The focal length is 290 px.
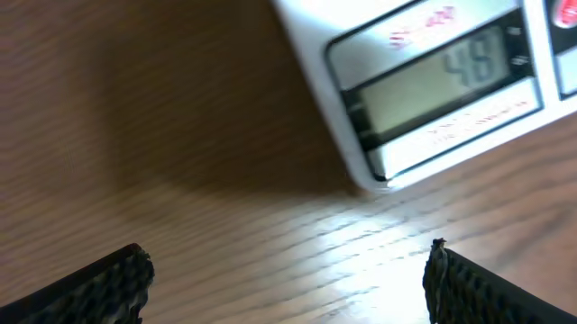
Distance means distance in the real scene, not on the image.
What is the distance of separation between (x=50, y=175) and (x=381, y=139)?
5.67 inches

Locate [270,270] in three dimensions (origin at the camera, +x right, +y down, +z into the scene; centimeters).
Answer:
(-0.9, 5.1, 13.9)

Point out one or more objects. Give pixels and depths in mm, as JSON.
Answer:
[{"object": "bare table", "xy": [135, 117], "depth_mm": 125}, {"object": "display", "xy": [433, 85], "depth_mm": 104}]

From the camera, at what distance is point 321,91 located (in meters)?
0.102

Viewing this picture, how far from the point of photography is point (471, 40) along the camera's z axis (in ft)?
0.327

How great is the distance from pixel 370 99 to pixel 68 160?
13.1 cm

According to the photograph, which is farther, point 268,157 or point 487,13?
point 268,157

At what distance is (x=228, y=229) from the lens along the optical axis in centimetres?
13.5

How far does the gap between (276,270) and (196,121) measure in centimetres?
7.8

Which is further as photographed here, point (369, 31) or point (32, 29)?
point (32, 29)

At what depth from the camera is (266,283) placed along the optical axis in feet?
0.461

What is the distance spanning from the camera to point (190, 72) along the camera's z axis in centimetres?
12.2

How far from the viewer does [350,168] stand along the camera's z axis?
0.113 metres

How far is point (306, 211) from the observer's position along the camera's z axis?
5.25 inches

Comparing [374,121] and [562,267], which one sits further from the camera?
[562,267]

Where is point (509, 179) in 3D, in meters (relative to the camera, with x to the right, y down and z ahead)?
(0.099, 0.008, 0.130)

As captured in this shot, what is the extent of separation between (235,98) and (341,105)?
1.81 inches

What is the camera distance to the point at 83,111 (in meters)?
0.125
